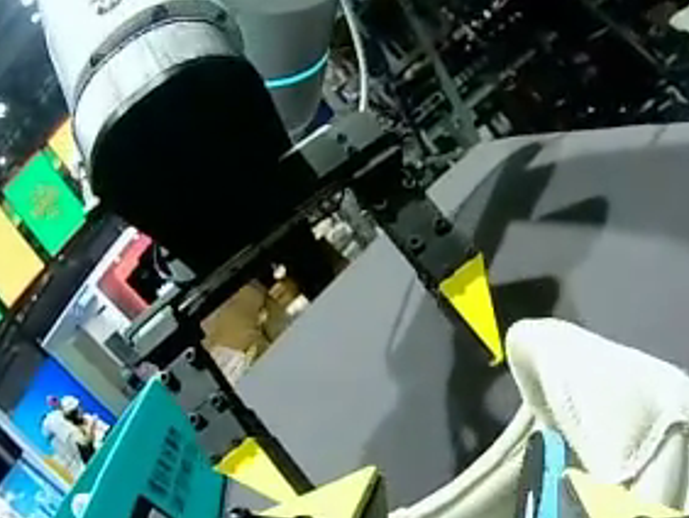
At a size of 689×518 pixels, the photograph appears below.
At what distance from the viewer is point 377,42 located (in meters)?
2.13

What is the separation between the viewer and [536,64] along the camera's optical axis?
2205mm

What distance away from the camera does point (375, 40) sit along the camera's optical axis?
6.985ft

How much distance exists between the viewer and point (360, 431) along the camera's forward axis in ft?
1.39

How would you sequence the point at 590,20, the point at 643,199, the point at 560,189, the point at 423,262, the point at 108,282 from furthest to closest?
the point at 108,282, the point at 590,20, the point at 560,189, the point at 643,199, the point at 423,262

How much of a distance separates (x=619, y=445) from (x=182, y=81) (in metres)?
0.16

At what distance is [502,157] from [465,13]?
1.67m

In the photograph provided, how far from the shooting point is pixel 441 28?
7.008 feet

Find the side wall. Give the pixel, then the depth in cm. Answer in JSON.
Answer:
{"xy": [646, 414], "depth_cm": 10.4}

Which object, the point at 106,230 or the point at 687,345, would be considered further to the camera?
the point at 106,230

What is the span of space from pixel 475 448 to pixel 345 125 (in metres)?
0.20

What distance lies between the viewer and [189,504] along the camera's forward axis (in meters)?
0.49

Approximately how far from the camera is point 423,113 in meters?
2.16

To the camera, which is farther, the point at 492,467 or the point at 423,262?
the point at 423,262

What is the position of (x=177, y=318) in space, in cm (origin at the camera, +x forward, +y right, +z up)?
(20.3, -6.9, -2.3)

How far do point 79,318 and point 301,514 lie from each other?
6.92 m

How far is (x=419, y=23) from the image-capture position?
2.02m

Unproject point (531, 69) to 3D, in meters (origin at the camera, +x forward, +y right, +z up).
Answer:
(2.224, 0.836, 0.913)
